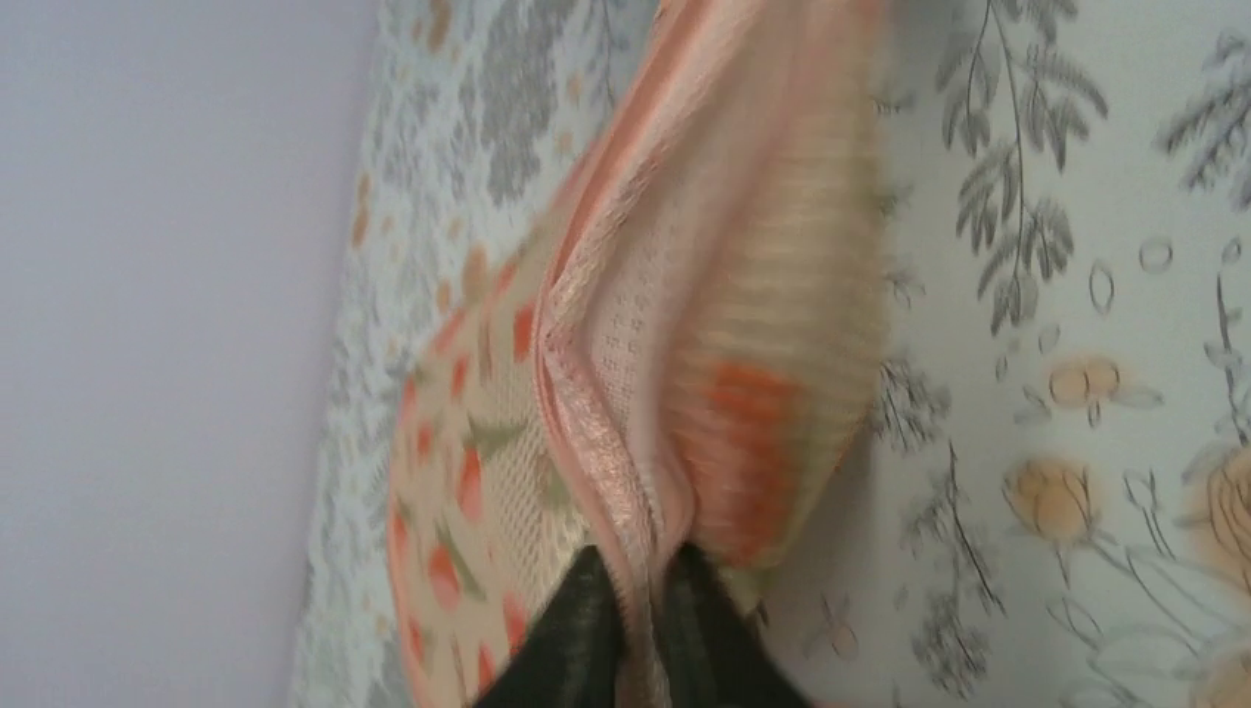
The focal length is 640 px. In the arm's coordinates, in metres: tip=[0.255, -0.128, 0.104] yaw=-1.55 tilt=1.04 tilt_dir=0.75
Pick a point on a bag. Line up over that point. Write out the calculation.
Bag: at (580, 571)
Going straight down, the gripper lands at: (943, 555)
Gap right in the image ≈ 0.006 m, ignoring height (the point only appears left of the landing spot because of the viewpoint)
Gap up in the image ≈ 0.003 m
Image right, in the arm's axes = (cos(yaw), sin(yaw)) = (cos(-1.55), sin(-1.55)) = (0.021, -1.000)
Image up, in the arm's axes = (-sin(yaw), cos(yaw)) = (1.000, 0.021)
Move = gap right × image right + gap up × image up = 0.006 × (0.021, -1.000) + 0.003 × (1.000, 0.021) = (0.003, -0.006) m
New position = tip + move = (0.255, -0.128) + (0.003, -0.006) = (0.258, -0.134) m
Distance to move = √(0.003² + (-0.006)²) = 0.007 m
Lined up to begin with (within 0.02 m)? 0.007 < 0.02, so yes
